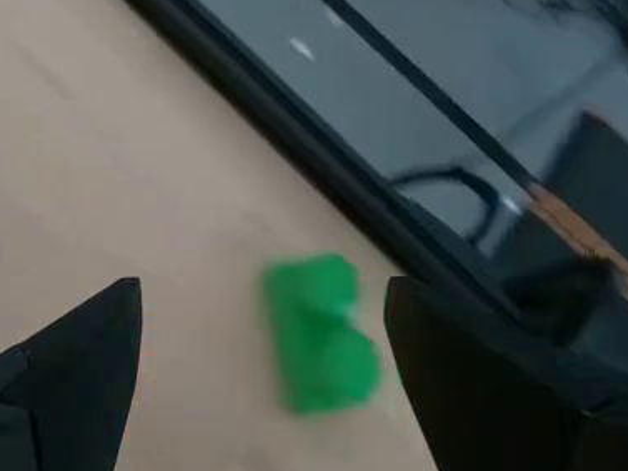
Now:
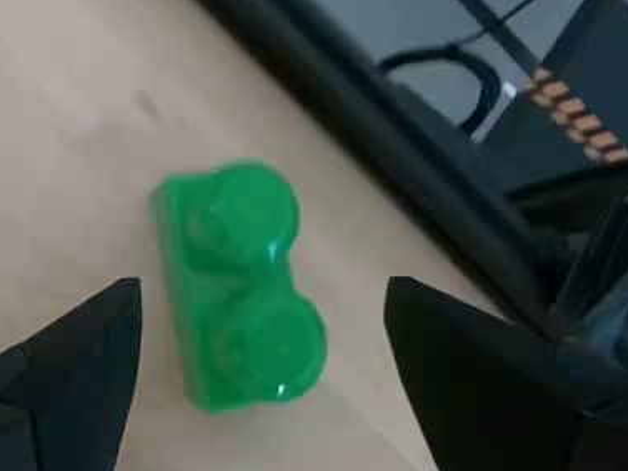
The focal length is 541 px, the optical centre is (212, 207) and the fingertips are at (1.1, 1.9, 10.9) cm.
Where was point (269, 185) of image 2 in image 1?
[342, 267]
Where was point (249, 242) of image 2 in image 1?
[331, 301]
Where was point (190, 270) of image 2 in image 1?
[294, 322]
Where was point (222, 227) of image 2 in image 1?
[311, 294]
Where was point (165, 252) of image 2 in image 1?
[275, 314]
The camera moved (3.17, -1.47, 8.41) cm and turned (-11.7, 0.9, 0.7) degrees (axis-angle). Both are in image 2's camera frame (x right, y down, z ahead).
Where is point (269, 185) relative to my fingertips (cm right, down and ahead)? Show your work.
Same point in image 1: (342, 267)
Lens distortion: small
With the camera's turn undone = (342, 267) rotated by (11.7, -0.9, -0.7) degrees = (333, 155)
Parallax in x = 333 - 269 = 64 px
Pixels from centre = 333 - 212 = 121 px
Depth = (focal length * move right - pixels from centre * move ahead) / parallax = (541 * 3.17 - 121 * 8.41) / 64 = (1714.97 - 1017.61) / 64 = 697.36 / 64 = 10.9 cm
Right of the camera = (x - centre x) * depth / focal length = (269 - 212) * 10.9 / 541 = 1.1 cm
Down from the camera = (y - centre y) * depth / focal length = (185 - 207) * 10.9 / 541 = -0.4 cm
Offset = (right, down, depth) - fingertips = (1.1, -0.4, 10.9) - (1.1, 1.9, 10.9) = (0.0, -2.3, 0.0) cm
Between the fingers? no
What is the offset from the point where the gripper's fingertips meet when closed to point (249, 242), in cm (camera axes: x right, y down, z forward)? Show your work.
Same point in image 1: (331, 301)
Lens distortion: small
With the camera's turn undone = (331, 301) rotated by (11.7, -0.9, -0.7) degrees = (321, 188)
Parallax in x = 321 - 249 = 72 px
Pixels from centre = 321 - 212 = 109 px
Depth = (focal length * move right - pixels from centre * move ahead) / parallax = (541 * 3.17 - 109 * 8.41) / 72 = (1714.97 - 916.69) / 72 = 798.28 / 72 = 11.1 cm
Right of the camera = (x - centre x) * depth / focal length = (249 - 212) * 11.1 / 541 = 0.8 cm
Down from the camera = (y - centre y) * depth / focal length = (242 - 207) * 11.1 / 541 = 0.7 cm
Offset = (right, down, depth) - fingertips = (0.8, 0.7, 11.1) - (1.1, 1.9, 10.9) = (-0.3, -1.2, 0.2) cm
Between the fingers? maybe
